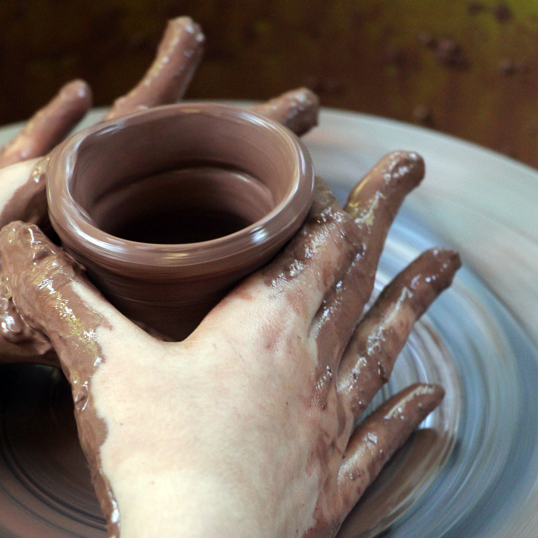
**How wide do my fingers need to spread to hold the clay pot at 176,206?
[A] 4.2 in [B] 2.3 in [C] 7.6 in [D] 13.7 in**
[A]

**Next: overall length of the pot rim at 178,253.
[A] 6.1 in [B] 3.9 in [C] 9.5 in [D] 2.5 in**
[B]

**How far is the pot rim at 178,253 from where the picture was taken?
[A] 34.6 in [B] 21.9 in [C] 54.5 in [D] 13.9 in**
[D]

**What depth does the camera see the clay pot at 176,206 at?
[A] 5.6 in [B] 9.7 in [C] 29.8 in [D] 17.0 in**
[D]

